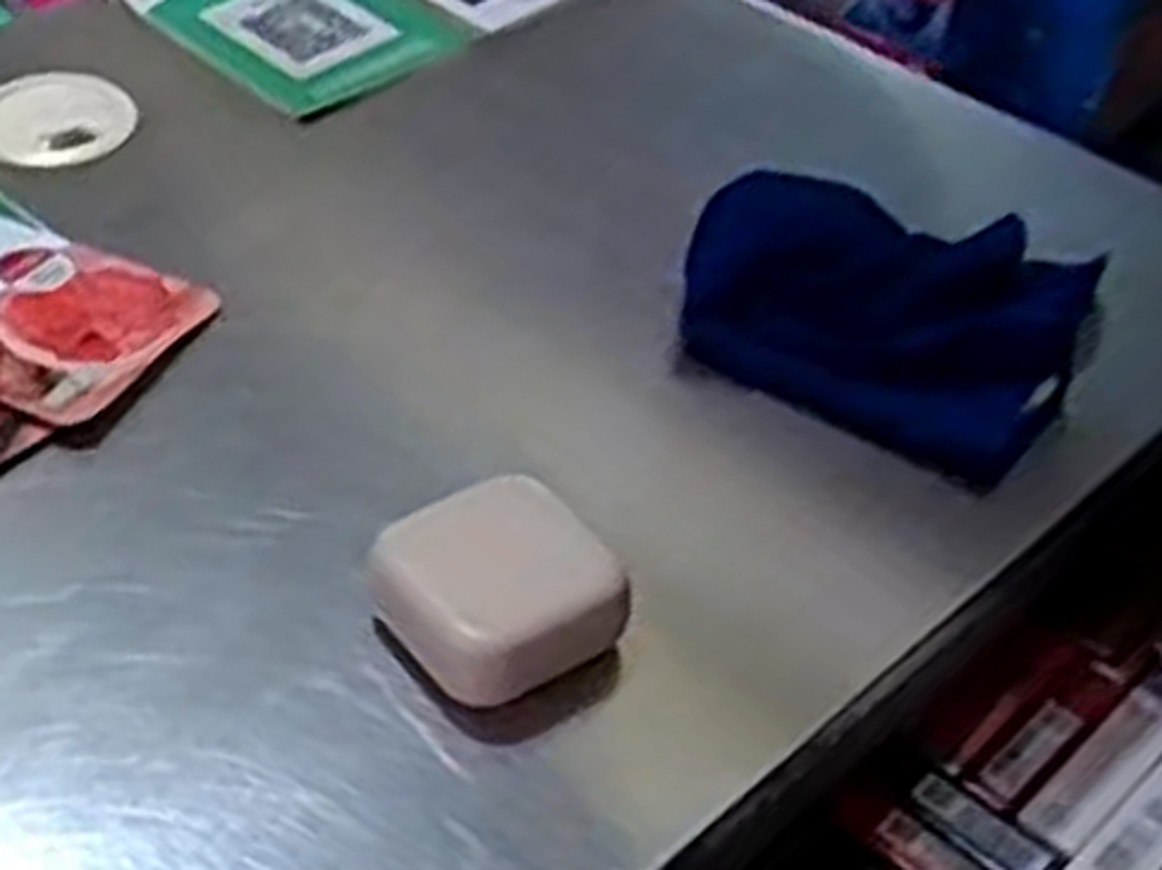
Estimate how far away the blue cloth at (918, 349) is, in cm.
58.7
